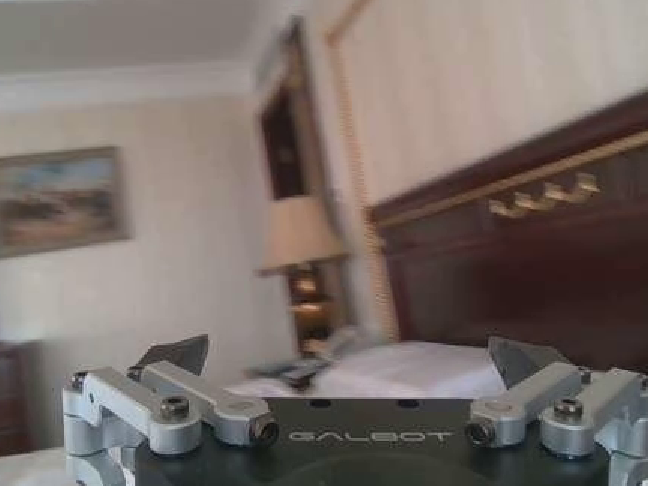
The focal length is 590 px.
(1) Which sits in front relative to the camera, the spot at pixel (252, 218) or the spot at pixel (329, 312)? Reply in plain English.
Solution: The spot at pixel (329, 312) is closer to the camera.
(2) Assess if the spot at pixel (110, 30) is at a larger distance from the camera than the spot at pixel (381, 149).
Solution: Yep.
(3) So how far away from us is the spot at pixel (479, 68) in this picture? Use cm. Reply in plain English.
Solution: Depth: 158 cm.
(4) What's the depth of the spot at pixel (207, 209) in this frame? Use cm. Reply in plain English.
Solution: It's about 382 cm away.
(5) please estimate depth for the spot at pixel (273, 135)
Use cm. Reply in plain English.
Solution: The camera is 381 cm from the spot at pixel (273, 135).
